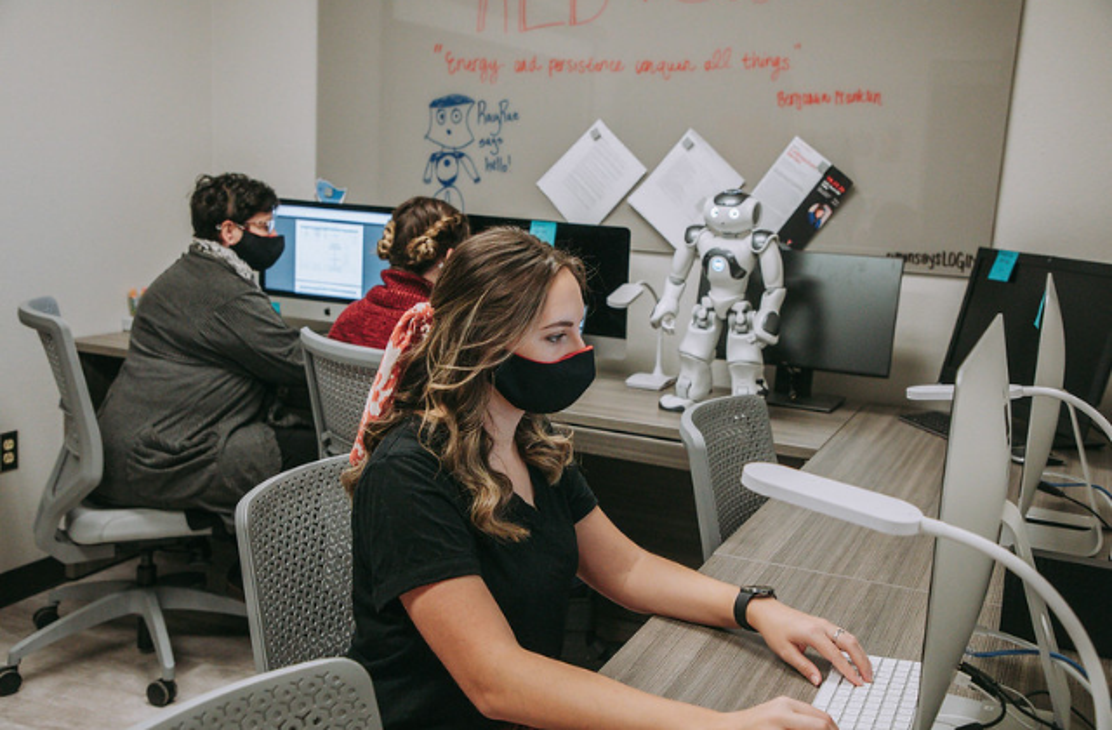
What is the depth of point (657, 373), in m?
2.594
